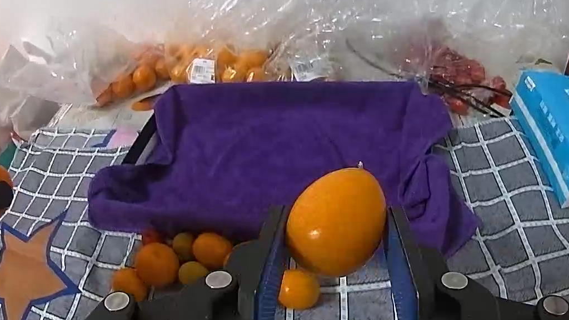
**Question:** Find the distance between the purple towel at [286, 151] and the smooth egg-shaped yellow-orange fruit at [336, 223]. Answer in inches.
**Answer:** 10.8 in.

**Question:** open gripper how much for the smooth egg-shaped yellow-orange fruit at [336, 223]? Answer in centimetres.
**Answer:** 3.6 cm.

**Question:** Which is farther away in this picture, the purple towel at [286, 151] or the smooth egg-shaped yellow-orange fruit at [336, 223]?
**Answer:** The purple towel.

